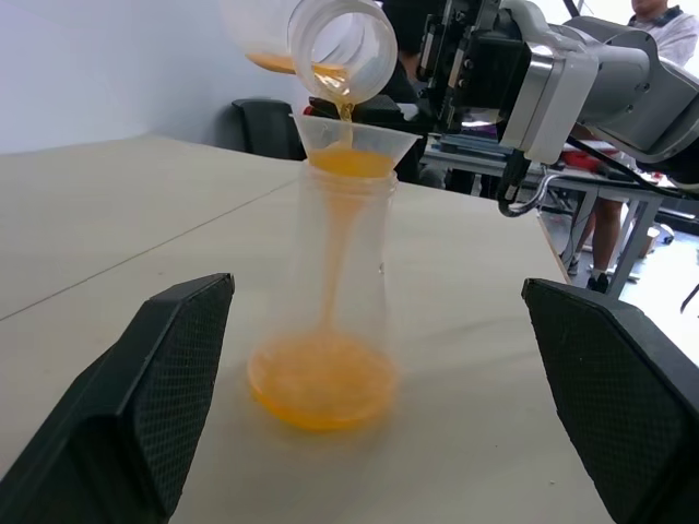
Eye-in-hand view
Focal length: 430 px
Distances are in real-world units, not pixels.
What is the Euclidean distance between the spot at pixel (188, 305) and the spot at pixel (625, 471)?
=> approx. 7.6cm
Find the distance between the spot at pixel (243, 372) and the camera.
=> approx. 26.5cm
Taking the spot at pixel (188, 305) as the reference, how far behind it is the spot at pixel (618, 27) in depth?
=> approx. 16.0cm
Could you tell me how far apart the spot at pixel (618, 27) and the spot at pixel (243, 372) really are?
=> approx. 29.4cm
